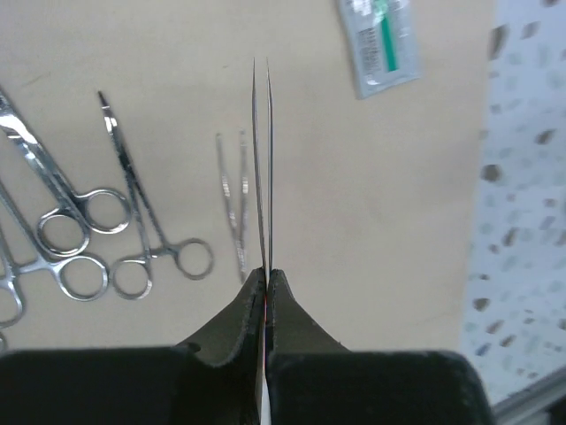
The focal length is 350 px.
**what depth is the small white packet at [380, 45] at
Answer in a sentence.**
The camera depth at the small white packet at [380, 45] is 0.220 m.

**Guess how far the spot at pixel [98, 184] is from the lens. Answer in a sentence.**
In camera coordinates, the spot at pixel [98, 184] has a depth of 0.196 m.

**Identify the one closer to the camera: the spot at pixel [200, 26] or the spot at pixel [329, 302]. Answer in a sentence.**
Looking at the spot at pixel [200, 26] and the spot at pixel [329, 302], the camera sits closer to the spot at pixel [200, 26].

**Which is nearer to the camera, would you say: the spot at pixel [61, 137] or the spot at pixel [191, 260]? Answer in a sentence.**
When the spot at pixel [61, 137] and the spot at pixel [191, 260] are compared by distance to the camera, the closer is the spot at pixel [61, 137].

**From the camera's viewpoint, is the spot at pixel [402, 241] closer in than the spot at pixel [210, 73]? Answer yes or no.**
No.

